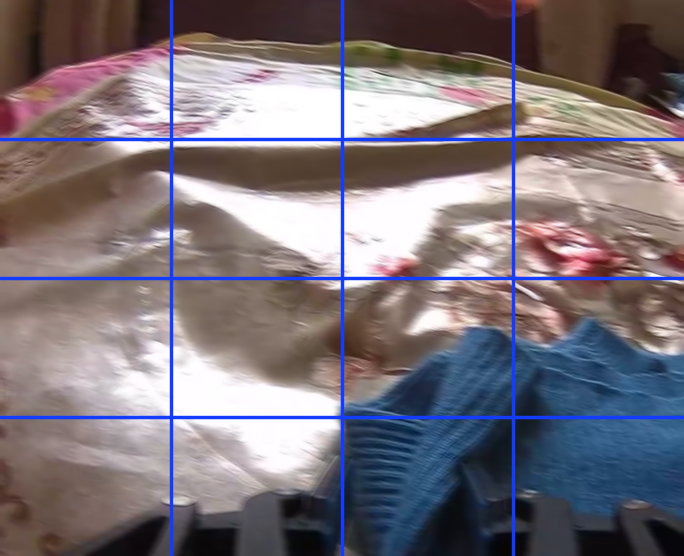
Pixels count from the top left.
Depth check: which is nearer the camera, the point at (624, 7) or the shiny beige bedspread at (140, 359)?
shiny beige bedspread at (140, 359)

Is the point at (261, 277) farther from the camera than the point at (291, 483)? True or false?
True.

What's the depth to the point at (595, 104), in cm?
89.6

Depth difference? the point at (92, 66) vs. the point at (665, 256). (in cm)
47.2

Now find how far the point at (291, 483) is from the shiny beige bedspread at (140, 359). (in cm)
9.7

